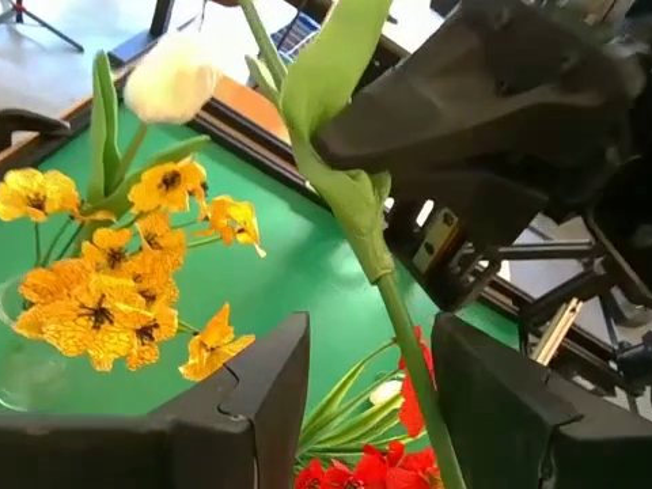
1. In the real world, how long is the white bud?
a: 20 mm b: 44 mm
b
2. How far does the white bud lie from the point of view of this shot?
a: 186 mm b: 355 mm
a
